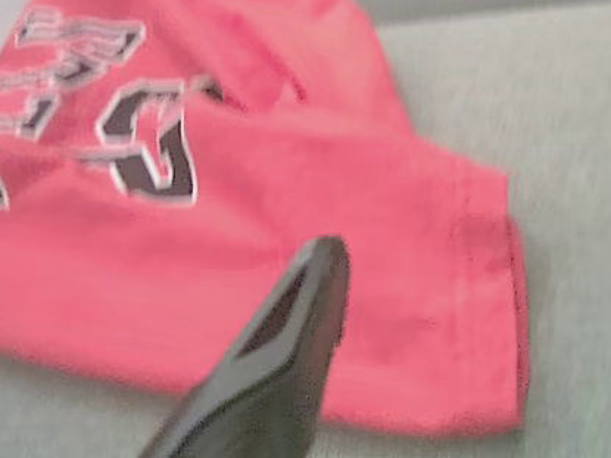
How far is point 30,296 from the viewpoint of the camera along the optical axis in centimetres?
28.3

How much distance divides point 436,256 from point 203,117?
0.409 feet

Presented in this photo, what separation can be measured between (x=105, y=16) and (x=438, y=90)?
0.186 metres

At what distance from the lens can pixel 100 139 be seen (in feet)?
1.239

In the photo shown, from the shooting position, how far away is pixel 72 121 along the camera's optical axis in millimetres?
381

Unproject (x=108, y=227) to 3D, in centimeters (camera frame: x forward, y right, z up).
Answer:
(30.1, -7.2, 0.1)

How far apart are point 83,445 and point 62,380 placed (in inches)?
1.18

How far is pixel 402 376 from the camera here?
20.7 cm

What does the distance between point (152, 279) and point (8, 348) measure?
4.9 cm

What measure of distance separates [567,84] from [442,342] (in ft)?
0.529

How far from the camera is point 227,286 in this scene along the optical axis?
265 mm

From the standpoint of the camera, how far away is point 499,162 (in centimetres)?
27.7

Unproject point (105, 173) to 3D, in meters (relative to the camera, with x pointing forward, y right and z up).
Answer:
(0.351, -0.086, 0.025)

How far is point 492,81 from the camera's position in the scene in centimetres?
33.0

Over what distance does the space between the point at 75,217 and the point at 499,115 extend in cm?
17.4

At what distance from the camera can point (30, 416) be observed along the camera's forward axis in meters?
0.256

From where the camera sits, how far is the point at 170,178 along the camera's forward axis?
331mm

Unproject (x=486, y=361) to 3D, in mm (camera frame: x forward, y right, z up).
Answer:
(196, 49, -37)
